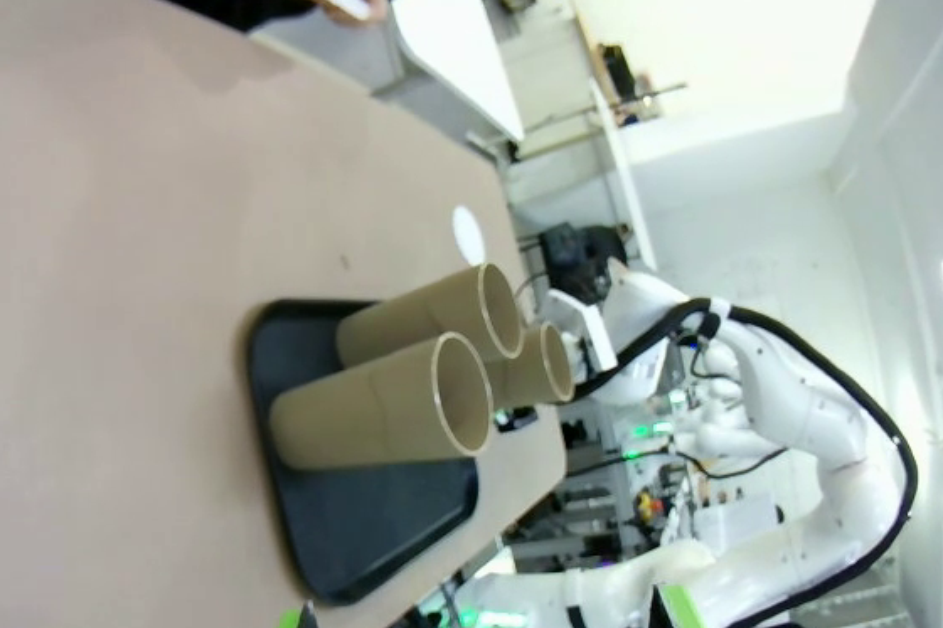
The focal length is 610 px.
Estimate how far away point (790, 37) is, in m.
3.630
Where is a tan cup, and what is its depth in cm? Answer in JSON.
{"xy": [416, 404], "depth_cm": 38.9}
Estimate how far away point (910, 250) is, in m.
2.993
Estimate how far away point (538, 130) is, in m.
3.944
